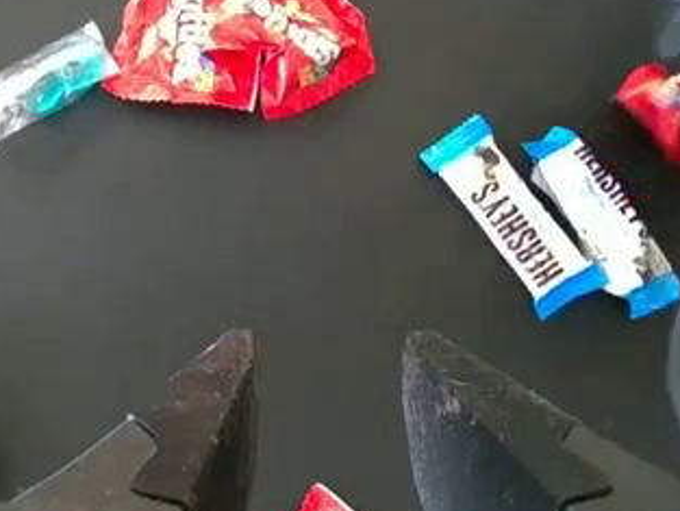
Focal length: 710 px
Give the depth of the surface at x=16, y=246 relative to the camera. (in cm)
31.2 cm.

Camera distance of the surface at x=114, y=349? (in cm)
30.7 cm.

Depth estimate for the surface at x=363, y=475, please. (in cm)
30.5 cm.

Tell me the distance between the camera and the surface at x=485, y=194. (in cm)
32.5 cm.

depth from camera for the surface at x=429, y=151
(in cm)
33.2 cm.

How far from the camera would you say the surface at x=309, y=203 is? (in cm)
32.7 cm.

